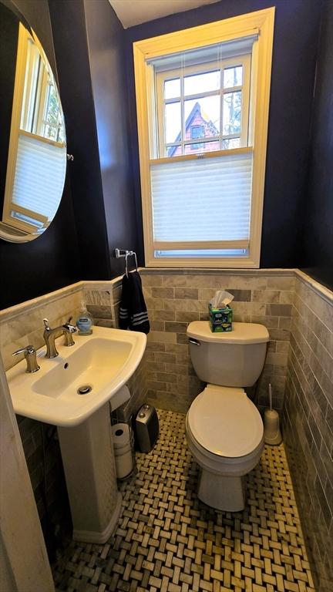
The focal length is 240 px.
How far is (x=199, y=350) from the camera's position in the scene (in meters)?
1.49

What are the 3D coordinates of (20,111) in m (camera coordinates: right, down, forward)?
(-0.59, -0.75, 0.97)

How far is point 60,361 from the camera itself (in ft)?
3.43

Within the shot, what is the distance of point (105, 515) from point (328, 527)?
0.93 metres

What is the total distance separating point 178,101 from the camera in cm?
147

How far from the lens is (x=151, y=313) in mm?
1732

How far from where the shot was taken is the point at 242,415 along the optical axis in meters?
1.25

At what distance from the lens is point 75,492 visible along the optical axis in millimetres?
1067

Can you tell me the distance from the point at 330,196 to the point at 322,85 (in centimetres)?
58

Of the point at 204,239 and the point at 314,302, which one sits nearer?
the point at 314,302

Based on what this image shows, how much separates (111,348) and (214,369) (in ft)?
2.15

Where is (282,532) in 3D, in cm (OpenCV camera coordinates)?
(55, 113, 114)

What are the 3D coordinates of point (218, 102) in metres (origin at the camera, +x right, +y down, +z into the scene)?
(0.30, -1.13, 1.40)

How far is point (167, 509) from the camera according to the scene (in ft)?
4.11

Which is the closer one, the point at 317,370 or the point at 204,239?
the point at 317,370

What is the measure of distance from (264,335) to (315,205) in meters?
0.74

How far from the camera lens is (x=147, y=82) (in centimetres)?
143

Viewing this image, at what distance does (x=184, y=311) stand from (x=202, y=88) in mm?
1367

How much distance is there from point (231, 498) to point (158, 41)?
251cm

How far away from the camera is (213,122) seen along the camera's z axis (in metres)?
1.43
